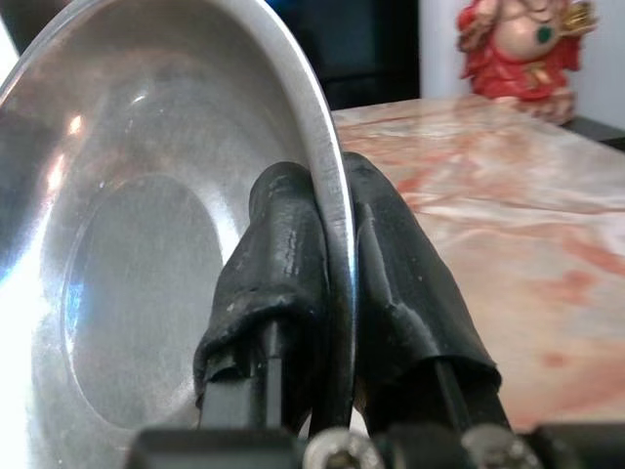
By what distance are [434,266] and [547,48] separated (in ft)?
3.902

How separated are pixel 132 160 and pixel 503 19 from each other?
1101 mm

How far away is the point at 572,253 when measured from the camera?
12.01 inches

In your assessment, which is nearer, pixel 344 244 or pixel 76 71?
pixel 344 244

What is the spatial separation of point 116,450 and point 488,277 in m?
0.260

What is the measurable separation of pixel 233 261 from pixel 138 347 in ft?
0.286

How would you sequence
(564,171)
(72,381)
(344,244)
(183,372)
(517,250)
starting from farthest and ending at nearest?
(564,171), (517,250), (72,381), (183,372), (344,244)

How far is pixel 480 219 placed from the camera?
369mm

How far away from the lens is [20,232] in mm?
167

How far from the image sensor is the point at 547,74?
103.0 centimetres

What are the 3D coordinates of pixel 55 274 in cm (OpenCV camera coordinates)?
(-10.4, 1.8, 16.4)

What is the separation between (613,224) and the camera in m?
0.331

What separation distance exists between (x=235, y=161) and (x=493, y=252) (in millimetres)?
267

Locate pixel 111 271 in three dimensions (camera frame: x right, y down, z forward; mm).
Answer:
(-73, 15, 148)

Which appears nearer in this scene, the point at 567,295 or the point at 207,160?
the point at 207,160

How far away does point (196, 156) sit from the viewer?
13.3 cm

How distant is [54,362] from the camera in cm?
15.2

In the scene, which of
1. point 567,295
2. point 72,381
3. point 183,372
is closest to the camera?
point 183,372

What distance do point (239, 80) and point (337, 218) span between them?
6.7cm

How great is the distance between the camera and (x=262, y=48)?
0.275 feet

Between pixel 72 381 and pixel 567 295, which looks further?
pixel 567 295

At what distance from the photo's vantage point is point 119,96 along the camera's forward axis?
0.154 m

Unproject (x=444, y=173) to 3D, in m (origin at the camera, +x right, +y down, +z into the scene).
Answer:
(0.163, -0.068, 0.471)
